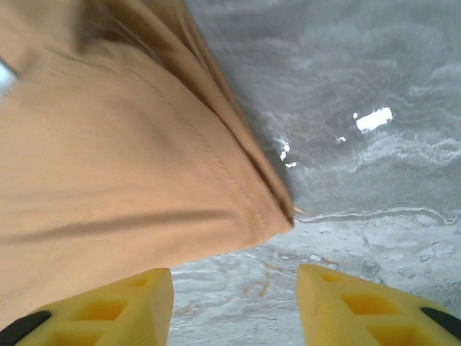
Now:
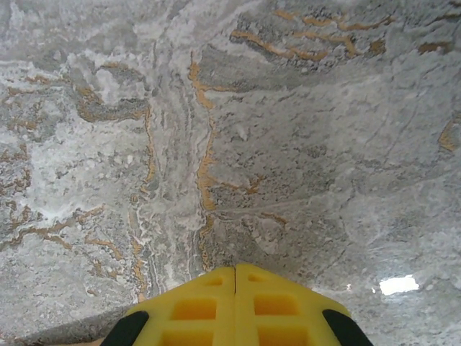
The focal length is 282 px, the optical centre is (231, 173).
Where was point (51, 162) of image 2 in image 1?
out of view
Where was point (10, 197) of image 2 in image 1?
out of view
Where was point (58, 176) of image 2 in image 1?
out of view
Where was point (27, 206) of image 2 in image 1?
out of view
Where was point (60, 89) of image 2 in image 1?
out of view
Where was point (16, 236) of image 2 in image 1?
out of view
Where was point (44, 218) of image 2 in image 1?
out of view
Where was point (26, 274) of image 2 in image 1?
out of view
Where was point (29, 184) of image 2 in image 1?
out of view
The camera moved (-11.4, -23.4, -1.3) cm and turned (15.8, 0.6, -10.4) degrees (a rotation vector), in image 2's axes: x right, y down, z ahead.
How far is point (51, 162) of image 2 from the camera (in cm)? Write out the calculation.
Match in image 1: out of view, so can't triangulate
Estimated depth ≈ 9.7 cm
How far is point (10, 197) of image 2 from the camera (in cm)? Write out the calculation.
Match in image 1: out of view, so can't triangulate
Estimated depth ≈ 10.4 cm
